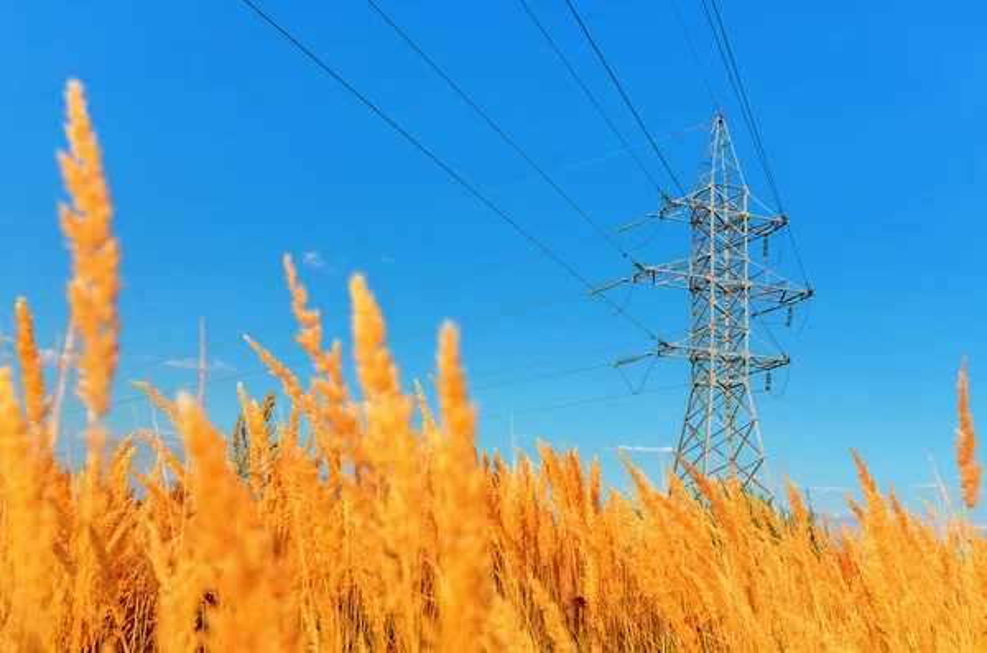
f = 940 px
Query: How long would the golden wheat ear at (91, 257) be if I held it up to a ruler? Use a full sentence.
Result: Lengthwise, the golden wheat ear at (91, 257) comes in at around 0.180 meters.
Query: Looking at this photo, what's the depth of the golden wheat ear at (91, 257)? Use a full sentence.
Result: Judging by eye, the golden wheat ear at (91, 257) is 0.503 meters from the camera.
